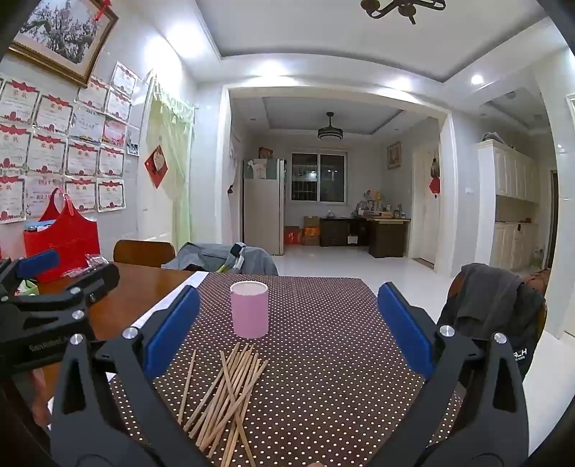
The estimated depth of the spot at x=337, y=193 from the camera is 5.16m.
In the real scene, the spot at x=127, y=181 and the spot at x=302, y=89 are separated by 2.25m, point to point.
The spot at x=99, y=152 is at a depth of 0.97m.
